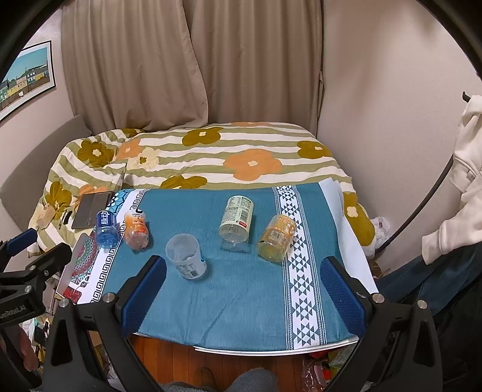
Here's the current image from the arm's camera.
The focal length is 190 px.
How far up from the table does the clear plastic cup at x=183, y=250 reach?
About 2.9in.
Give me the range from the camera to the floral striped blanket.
About 38.4in.
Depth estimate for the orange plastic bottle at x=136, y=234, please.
About 13.8in.
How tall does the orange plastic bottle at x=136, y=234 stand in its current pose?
About 2.3in.
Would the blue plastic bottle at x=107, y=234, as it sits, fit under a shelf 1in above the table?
No.
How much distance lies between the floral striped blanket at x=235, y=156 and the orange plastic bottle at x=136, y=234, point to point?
About 28.9in.
